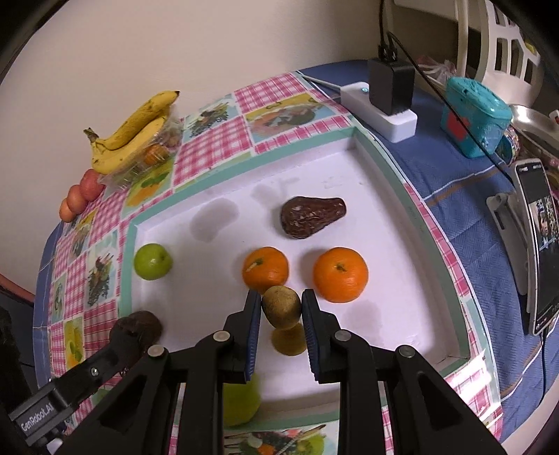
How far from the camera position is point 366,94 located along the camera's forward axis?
21.8 centimetres

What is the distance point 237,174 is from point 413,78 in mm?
226

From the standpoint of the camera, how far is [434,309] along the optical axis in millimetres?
127

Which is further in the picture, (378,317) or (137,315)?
(137,315)

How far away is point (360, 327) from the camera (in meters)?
0.140

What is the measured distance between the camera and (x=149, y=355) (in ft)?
0.202

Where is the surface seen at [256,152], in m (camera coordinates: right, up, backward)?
(-0.026, 0.106, -0.243)

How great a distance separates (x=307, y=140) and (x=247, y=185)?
0.080 meters

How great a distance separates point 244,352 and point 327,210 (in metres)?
0.121

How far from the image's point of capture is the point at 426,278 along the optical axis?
138 millimetres

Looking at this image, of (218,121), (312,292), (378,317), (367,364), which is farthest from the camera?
(218,121)

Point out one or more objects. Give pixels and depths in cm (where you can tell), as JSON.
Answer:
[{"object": "black adapter", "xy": [389, 92], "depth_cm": 16.6}, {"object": "similar fruit", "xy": [289, 337], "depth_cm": 13.3}, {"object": "small brownish fruit", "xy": [282, 307], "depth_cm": 11.4}, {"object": "stand", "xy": [509, 245]}, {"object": "teal box", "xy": [473, 115]}]

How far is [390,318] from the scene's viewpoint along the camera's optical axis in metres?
0.136

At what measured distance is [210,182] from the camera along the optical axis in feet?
0.712

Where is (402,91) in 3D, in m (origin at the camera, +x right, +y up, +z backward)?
(0.133, 0.160, -0.160)

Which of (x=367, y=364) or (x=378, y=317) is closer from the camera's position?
(x=367, y=364)

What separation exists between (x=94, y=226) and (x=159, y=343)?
12.38 inches

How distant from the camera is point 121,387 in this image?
0.143ft
